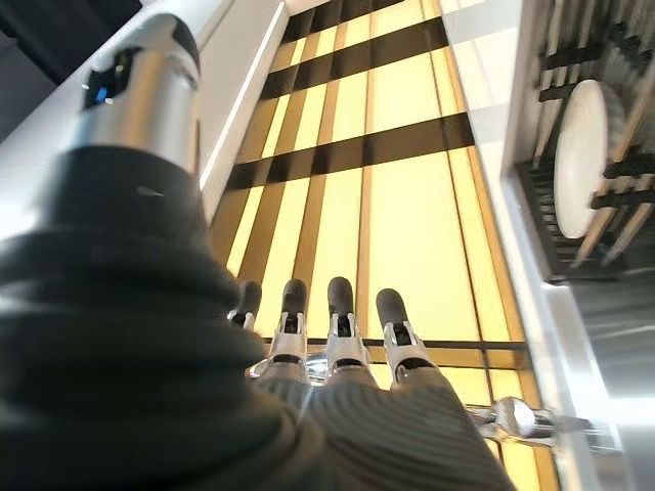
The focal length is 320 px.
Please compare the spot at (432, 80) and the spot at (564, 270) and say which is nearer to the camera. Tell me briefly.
The spot at (564, 270) is nearer.
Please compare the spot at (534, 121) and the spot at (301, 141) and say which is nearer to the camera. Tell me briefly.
The spot at (534, 121) is nearer.
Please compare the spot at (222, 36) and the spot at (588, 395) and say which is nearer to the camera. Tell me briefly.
The spot at (588, 395) is nearer.
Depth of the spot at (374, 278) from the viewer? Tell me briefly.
0.708m or so.
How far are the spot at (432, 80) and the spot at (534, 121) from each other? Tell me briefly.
My estimate is 0.588m.
